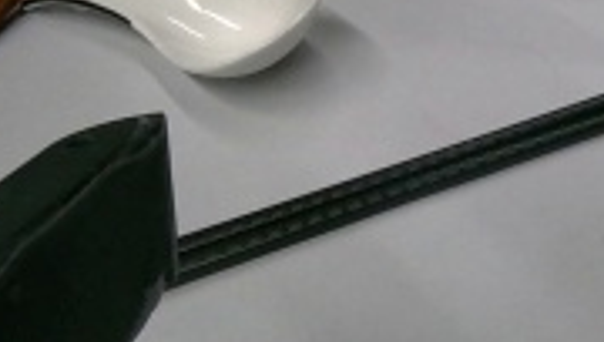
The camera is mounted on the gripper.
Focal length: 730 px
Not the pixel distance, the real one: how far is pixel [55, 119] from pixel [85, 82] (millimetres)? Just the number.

16

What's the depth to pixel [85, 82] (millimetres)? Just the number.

247

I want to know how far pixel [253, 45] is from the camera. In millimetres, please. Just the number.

214

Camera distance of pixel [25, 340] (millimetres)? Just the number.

68

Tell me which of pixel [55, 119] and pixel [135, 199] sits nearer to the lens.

pixel [135, 199]

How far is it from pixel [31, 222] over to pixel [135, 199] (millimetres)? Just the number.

15

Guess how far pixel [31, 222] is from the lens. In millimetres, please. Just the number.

69

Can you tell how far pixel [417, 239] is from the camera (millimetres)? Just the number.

170

